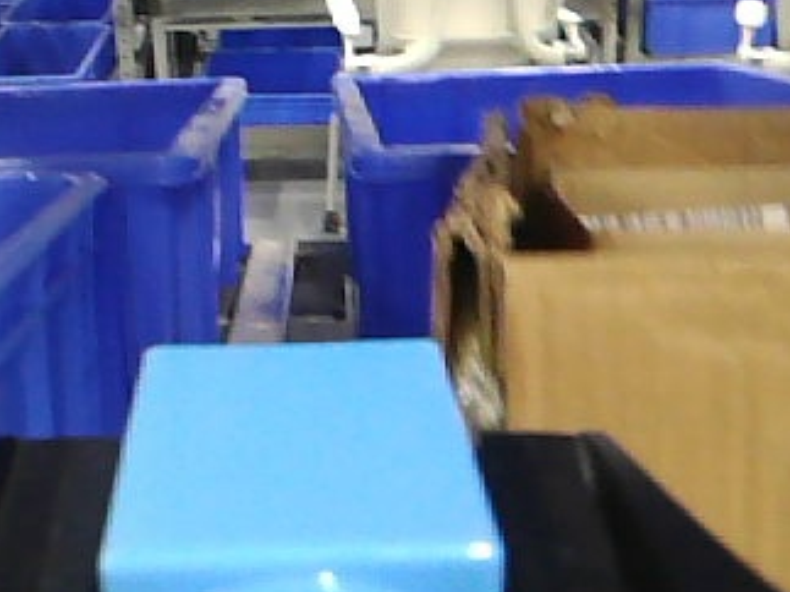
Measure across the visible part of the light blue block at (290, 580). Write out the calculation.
Actual size: about 2.8 cm
Edges: (101, 580), (502, 580)
Apparent size = 502 - 101 = 401 px
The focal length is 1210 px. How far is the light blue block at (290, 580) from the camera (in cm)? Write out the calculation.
Distance = focal length * actual size / apparent size = 1210 * 2.8 / 401 = 8.4 cm
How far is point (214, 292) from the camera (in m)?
0.752
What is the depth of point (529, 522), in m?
0.096
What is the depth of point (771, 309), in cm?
29.0
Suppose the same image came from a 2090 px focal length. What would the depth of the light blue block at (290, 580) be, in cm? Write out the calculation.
Distance = focal length * actual size / apparent size = 2090 * 2.8 / 401 = 14.6 cm
